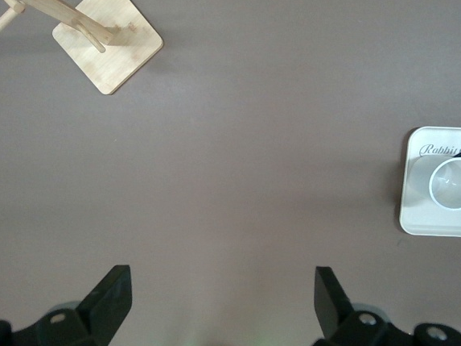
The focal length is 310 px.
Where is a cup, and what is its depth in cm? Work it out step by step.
Position in the image: (451, 181)
Edge pixels: (447, 156), (447, 209)
Apparent size = 209 − 156 = 53 px
Actual size ≈ 9.8 cm
Depth = focal length × actual size / apparent size = 310 × 9.8 / 53 = 57.3 cm
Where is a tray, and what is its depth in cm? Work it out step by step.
Position in the image: (422, 218)
Edge pixels: (448, 235), (452, 127)
Apparent size = √((452 − 448)² + (235 − 127)²) = 108 px
Actual size ≈ 22.2 cm
Depth = focal length × actual size / apparent size = 310 × 22.2 / 108 = 63.7 cm
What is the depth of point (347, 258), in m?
0.66
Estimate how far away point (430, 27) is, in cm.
58.5
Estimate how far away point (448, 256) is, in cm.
65.0
